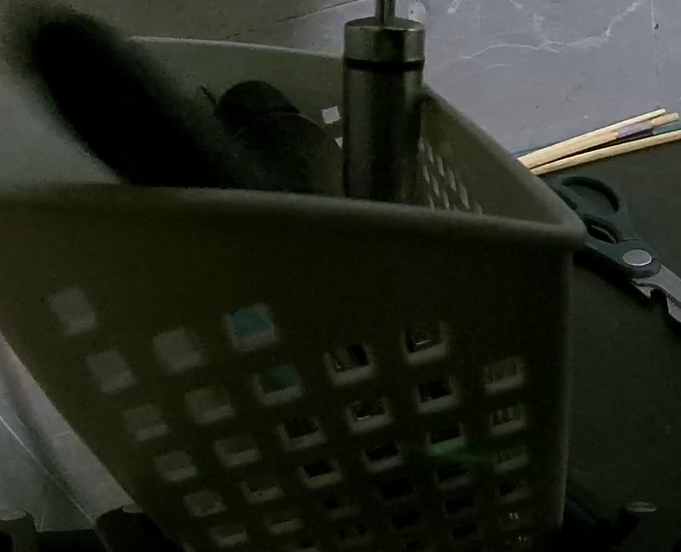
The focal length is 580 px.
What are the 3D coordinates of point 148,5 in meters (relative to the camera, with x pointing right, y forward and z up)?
(-0.114, 0.309, 0.160)

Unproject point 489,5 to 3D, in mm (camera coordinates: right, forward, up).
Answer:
(84, 321, 164)

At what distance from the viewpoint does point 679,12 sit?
0.338 metres

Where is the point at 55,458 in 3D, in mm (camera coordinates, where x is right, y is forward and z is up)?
(-263, 476, -157)

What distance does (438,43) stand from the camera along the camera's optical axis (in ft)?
1.086

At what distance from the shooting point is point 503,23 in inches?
12.87

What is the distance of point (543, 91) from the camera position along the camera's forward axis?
35.3 cm

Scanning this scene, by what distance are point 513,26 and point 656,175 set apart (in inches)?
5.47

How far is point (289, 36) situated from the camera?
32.5 centimetres

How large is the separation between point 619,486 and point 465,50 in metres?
0.259

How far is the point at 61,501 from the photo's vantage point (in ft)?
1.578

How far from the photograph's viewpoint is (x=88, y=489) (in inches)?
19.67

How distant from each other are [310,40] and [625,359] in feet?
0.797

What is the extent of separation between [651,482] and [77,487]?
49.3 cm

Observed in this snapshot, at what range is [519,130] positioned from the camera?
0.363 metres

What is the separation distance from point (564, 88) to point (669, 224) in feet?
0.367

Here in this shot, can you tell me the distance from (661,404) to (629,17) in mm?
265

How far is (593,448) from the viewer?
210mm
